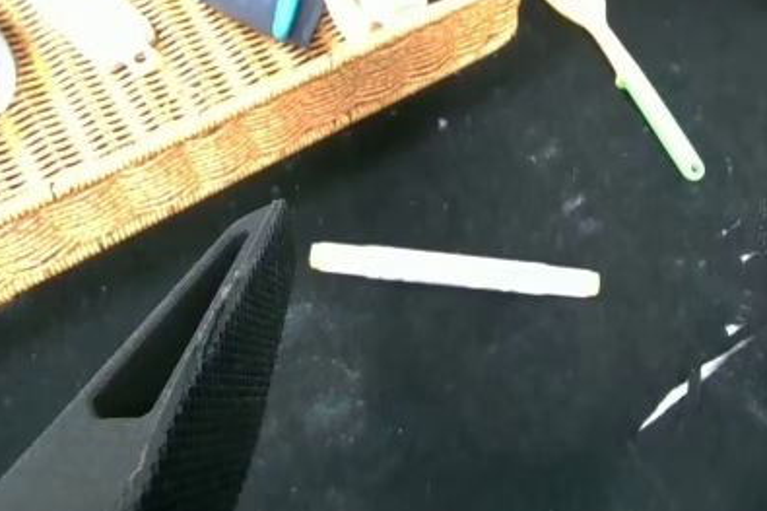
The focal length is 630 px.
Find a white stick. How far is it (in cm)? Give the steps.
Location: (356, 259)
Edges: (311, 255), (599, 285)
Apparent span = √((599 - 311)² + (285 - 255)²) = 290 px
Real span ≈ 15.3 cm
Depth = focal length × real span / apparent span = 630 × 15.3 / 290 = 33.2 cm
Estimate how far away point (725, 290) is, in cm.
35.8
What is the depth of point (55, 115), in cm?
33.2
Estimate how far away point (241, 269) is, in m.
0.098
